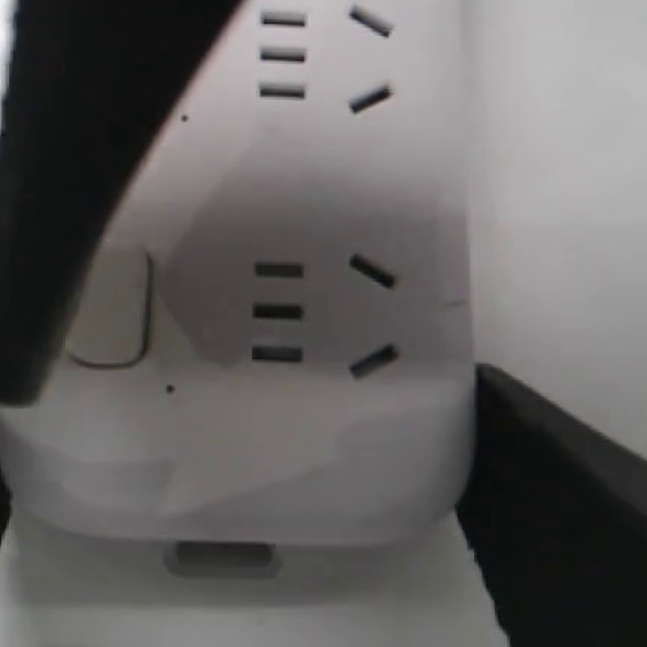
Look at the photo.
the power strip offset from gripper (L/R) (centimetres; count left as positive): -1.7
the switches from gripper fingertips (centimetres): 3.4
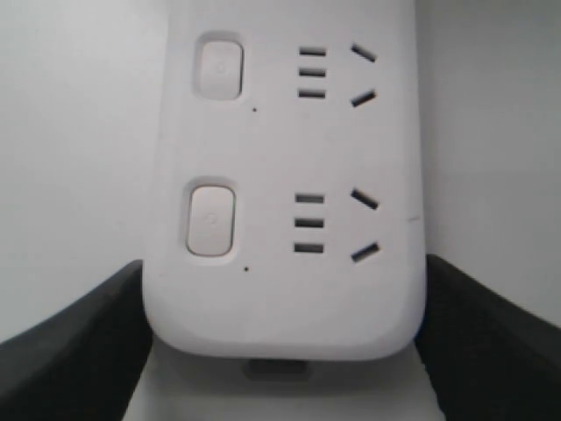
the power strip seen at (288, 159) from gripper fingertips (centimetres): 4.2
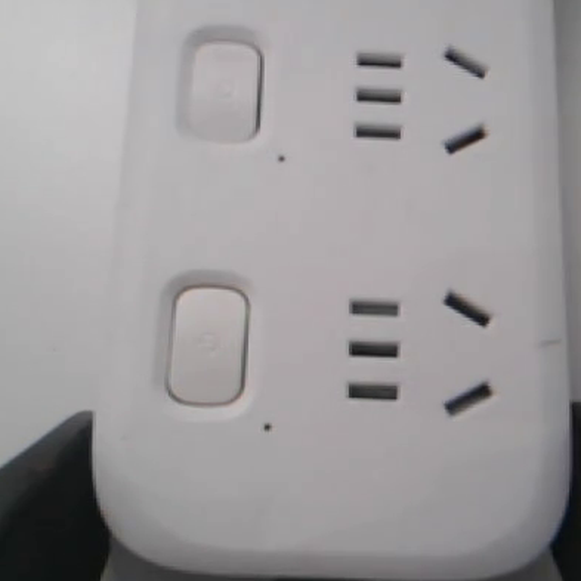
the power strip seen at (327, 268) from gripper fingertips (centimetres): 3.8
